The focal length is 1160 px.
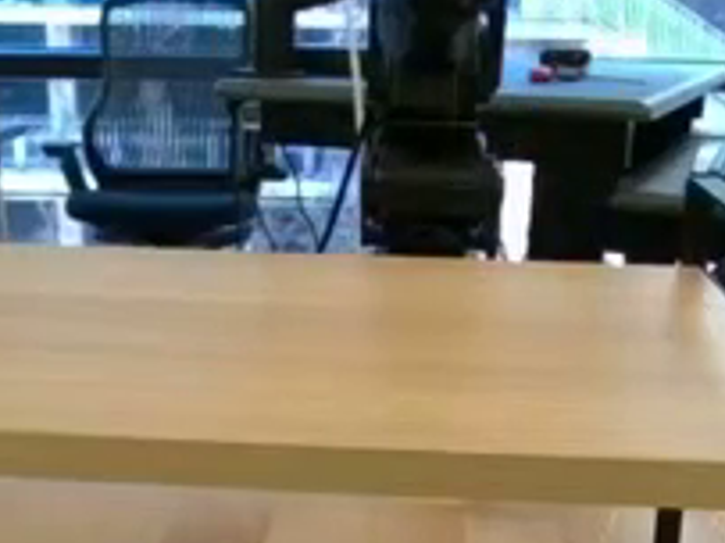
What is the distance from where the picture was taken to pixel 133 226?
3276 millimetres

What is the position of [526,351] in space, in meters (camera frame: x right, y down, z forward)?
(0.049, 0.025, 0.345)

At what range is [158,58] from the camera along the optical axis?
3478 mm

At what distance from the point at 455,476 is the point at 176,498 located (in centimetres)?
33.4

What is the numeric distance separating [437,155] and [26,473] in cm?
47.7

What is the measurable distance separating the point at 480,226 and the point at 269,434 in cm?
47.5

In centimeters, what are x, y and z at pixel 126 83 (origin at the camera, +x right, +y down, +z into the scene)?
(-69.2, -53.8, 347.3)

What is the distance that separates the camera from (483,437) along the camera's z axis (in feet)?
0.913

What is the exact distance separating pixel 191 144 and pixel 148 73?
25.6 cm

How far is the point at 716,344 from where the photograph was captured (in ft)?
1.162

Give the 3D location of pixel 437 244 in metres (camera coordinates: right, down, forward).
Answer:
(0.047, -0.015, 0.740)

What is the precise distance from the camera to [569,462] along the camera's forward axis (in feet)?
0.887

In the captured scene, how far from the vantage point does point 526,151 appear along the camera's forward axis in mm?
1143

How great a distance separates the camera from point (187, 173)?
3359mm

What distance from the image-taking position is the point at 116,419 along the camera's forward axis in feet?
0.919

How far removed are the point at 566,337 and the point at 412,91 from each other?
348mm

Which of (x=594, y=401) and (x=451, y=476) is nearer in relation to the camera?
(x=451, y=476)

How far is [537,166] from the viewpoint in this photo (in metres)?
1.146

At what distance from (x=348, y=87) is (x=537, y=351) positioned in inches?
36.61
